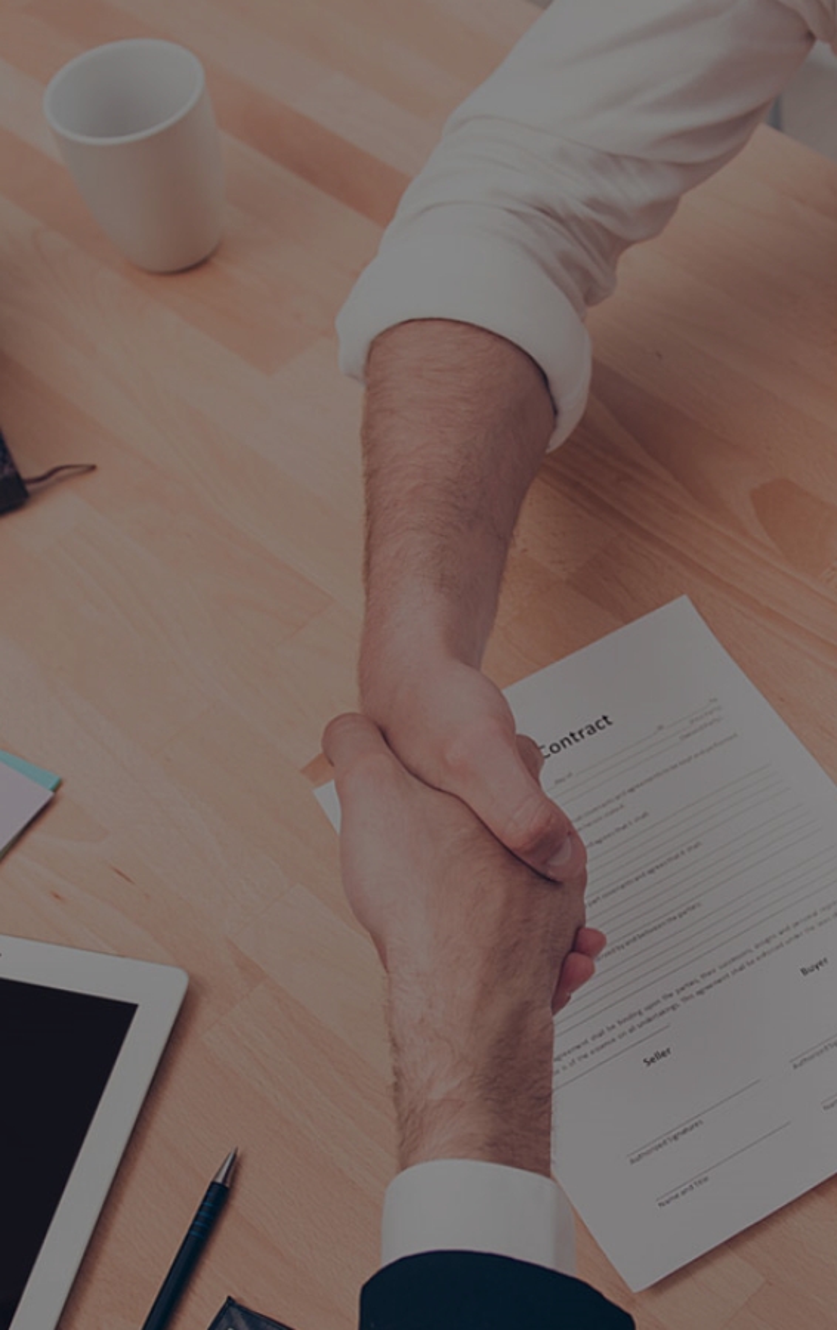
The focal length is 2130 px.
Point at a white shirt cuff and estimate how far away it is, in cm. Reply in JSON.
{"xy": [473, 302], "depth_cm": 93.4}
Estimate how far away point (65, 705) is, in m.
0.935
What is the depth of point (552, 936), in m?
0.802
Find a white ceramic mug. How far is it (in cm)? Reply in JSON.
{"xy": [141, 149], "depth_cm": 99.8}
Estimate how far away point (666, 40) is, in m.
0.945
